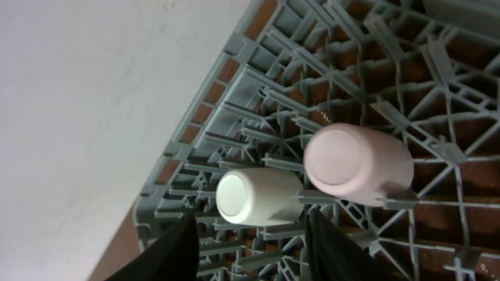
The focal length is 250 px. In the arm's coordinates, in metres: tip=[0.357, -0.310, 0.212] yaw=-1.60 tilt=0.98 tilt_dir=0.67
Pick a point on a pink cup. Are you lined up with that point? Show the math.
Pink cup: at (358, 162)
Going straight down, the gripper lands at: (400, 218)
Error right in the image ≈ 0.000 m
Error up in the image ≈ 0.042 m
Image right, in the arm's axes = (cos(yaw), sin(yaw)) = (cos(-1.60), sin(-1.60)) = (-0.029, -1.000)
Image up, in the arm's axes = (-sin(yaw), cos(yaw)) = (1.000, -0.029)
Move = error right × image right + error up × image up = 0.000 × (-0.029, -1.000) + 0.042 × (1.000, -0.029) = (0.042, -0.001) m
New position = tip + move = (0.357, -0.310) + (0.042, -0.001) = (0.399, -0.311) m
Distance to move = √(0.042² + (-0.001)²) = 0.042 m
Lined up (within 0.02 m)? 0.042 ≥ 0.02, so no
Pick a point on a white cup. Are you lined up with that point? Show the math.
White cup: at (258, 203)
Going straight down, the gripper lands at: (400, 218)
Error right in the image ≈ -0.105 m
Error up in the image ≈ 0.014 m
Image right, in the arm's axes = (cos(yaw), sin(yaw)) = (cos(-1.60), sin(-1.60)) = (-0.029, -1.000)
Image up, in the arm's axes = (-sin(yaw), cos(yaw)) = (1.000, -0.029)
Move = error right × image right + error up × image up = -0.105 × (-0.029, -1.000) + 0.014 × (1.000, -0.029) = (0.017, 0.105) m
New position = tip + move = (0.357, -0.310) + (0.017, 0.105) = (0.374, -0.205) m
Distance to move = √(0.017² + 0.105²) = 0.106 m
Lined up (within 0.02 m)? 0.106 ≥ 0.02, so no
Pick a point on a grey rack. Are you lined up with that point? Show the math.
Grey rack: at (291, 34)
Going straight down, the gripper lands at: (400, 218)
Error right in the image ≈ -0.108 m
Error up in the image ≈ 0.256 m
Image right, in the arm's axes = (cos(yaw), sin(yaw)) = (cos(-1.60), sin(-1.60)) = (-0.029, -1.000)
Image up, in the arm's axes = (-sin(yaw), cos(yaw)) = (1.000, -0.029)
Move = error right × image right + error up × image up = -0.108 × (-0.029, -1.000) + 0.256 × (1.000, -0.029) = (0.259, 0.101) m
New position = tip + move = (0.357, -0.310) + (0.259, 0.101) = (0.616, -0.209) m
Distance to move = √(0.259² + 0.101²) = 0.278 m
Lined up (within 0.02 m)? 0.278 ≥ 0.02, so no
